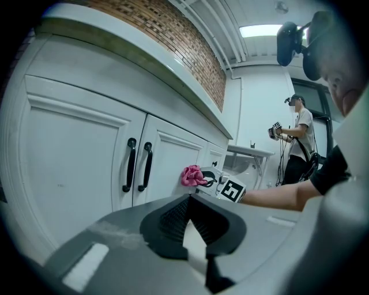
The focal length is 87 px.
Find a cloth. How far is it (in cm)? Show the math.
Location: (192, 176)
Endpoints: (181, 175), (203, 175)
Size in the image = 203 − 181 = 22 px
True size ≈ 8.0 cm
Distance from the camera = focal length × true size ÷ size in the image = 87 × 8.0 ÷ 22 = 31.6 cm
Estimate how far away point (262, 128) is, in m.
1.155
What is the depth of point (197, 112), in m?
0.308
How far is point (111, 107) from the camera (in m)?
0.121
